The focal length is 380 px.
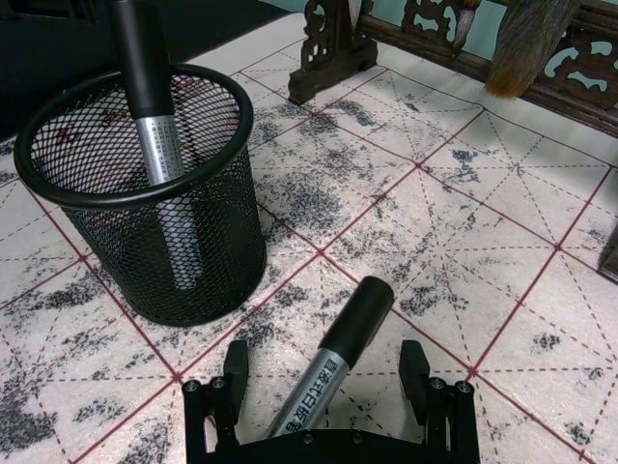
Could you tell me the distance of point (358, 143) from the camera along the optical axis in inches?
11.31

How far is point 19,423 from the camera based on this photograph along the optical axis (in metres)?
0.17

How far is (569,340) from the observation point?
189 millimetres

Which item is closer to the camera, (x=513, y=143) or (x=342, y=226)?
(x=342, y=226)

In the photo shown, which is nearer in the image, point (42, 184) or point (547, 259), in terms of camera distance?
point (42, 184)

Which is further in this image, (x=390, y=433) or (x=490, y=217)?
(x=490, y=217)

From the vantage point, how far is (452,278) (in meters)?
0.21

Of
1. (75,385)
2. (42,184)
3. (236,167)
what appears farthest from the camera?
(75,385)

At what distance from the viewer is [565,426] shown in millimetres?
165

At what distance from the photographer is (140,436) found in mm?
164

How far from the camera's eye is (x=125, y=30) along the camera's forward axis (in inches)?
6.00

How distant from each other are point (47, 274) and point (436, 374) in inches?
8.59

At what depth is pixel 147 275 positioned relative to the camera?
16.2 centimetres

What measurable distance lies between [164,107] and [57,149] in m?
0.05

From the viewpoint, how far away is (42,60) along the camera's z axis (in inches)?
14.70

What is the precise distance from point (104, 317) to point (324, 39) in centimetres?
25.7

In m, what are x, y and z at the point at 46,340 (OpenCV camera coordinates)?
(-0.132, 0.055, 0.191)

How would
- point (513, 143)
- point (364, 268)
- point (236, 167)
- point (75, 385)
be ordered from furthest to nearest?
point (513, 143), point (364, 268), point (75, 385), point (236, 167)

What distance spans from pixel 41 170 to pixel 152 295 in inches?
2.68

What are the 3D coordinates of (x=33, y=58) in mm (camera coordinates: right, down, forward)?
(-273, -173, 376)

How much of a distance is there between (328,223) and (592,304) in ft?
0.49

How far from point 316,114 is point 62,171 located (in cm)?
20.2

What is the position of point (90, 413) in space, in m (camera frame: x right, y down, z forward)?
(-0.097, 0.082, 0.170)
